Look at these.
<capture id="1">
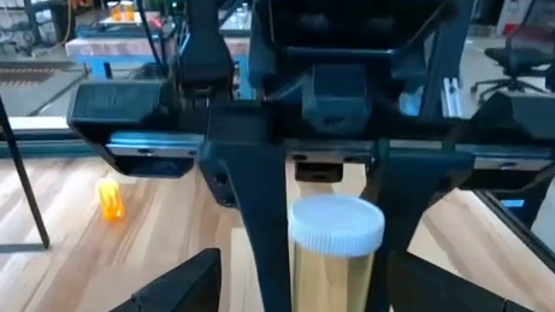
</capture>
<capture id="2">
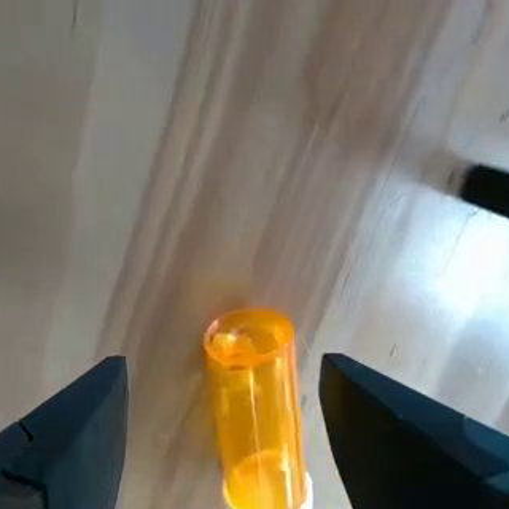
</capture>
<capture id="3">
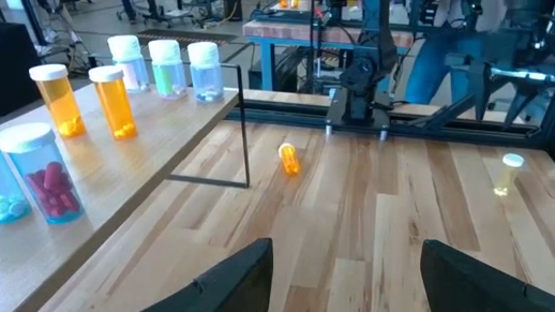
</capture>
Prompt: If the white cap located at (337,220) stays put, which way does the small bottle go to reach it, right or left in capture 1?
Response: right

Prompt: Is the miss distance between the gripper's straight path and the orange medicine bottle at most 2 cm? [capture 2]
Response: yep

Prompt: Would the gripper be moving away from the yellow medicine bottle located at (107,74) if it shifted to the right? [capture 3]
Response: yep

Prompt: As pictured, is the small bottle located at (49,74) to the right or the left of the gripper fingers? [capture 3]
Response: left

